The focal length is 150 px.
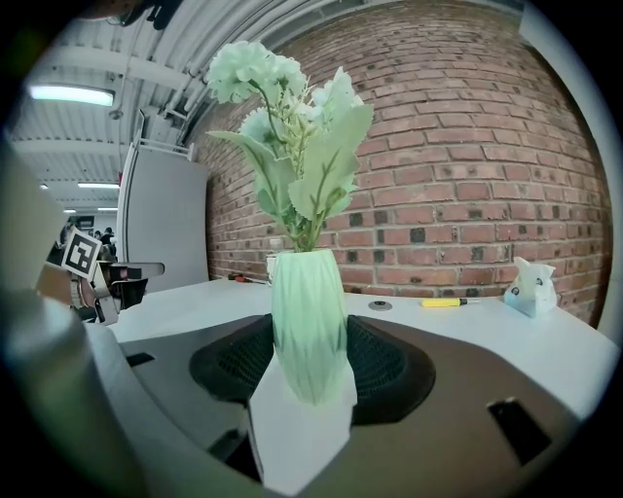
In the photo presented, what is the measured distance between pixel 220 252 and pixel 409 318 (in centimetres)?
102.7

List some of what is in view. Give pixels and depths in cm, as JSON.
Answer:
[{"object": "ribbed mint-green vase", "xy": [310, 327], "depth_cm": 8.0}, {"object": "small disc", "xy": [381, 305], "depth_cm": 32.5}, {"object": "yellow marker", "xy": [445, 303], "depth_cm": 25.4}]

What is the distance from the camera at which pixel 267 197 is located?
0.085m

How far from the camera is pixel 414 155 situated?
0.334 meters

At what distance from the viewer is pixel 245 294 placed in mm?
463

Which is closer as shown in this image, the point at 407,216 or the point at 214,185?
the point at 407,216

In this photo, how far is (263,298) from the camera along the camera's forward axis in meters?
0.430

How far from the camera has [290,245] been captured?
57.4 cm

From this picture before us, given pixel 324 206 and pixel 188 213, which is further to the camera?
pixel 188 213

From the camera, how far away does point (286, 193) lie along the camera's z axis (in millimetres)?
81

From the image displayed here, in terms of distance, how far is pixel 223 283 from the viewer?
58.8cm

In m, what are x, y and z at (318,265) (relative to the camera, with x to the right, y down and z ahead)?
(0.004, 0.010, 0.085)

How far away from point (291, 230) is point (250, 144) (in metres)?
0.056

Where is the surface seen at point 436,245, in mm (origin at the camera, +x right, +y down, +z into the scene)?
(336, -5, 329)

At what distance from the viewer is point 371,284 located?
427mm

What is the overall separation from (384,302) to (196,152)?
198.8 centimetres

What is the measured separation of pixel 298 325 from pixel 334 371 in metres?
0.046

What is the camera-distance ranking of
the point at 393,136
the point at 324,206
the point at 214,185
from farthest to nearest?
1. the point at 214,185
2. the point at 393,136
3. the point at 324,206
